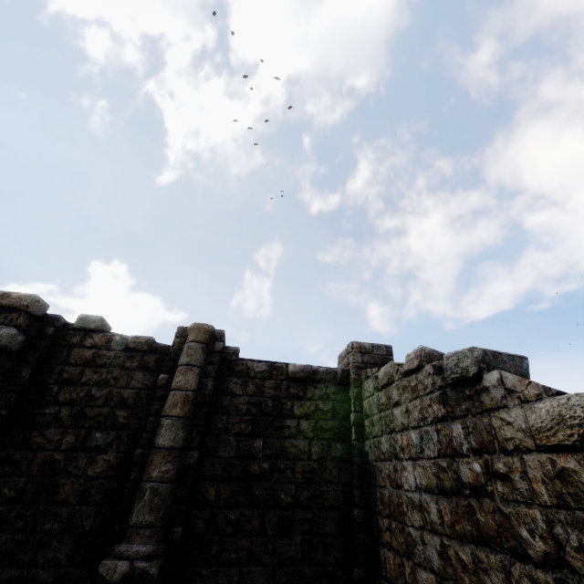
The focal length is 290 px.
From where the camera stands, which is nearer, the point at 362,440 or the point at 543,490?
the point at 543,490

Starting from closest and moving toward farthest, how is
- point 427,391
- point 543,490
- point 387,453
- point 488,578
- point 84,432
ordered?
point 543,490
point 488,578
point 427,391
point 387,453
point 84,432

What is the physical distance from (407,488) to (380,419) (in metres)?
1.54

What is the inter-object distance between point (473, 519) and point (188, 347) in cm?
648

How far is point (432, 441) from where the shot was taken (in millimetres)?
4691

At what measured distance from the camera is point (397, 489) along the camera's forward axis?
17.9 feet

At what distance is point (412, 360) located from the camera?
18.1ft

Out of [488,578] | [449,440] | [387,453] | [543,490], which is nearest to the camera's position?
[543,490]

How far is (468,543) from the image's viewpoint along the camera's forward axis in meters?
3.69

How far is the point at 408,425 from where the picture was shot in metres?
5.44

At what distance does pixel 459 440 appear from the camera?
411 cm

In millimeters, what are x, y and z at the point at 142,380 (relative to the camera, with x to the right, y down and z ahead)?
(-3820, 2278, 7477)

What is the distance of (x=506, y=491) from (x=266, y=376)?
18.6ft

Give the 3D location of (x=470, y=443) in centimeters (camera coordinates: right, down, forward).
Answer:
(239, 203, 391)

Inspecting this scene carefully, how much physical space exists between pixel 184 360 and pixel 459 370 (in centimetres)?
606

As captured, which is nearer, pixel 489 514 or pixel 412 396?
pixel 489 514

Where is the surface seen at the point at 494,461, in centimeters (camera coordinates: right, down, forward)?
(243, 203, 351)

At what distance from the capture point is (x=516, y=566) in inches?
120

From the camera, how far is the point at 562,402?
2.82 metres

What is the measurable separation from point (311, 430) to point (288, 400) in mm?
936

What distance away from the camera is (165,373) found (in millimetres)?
7391

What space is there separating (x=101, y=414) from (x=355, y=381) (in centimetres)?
638

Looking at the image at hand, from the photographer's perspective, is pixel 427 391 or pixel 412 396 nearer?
pixel 427 391
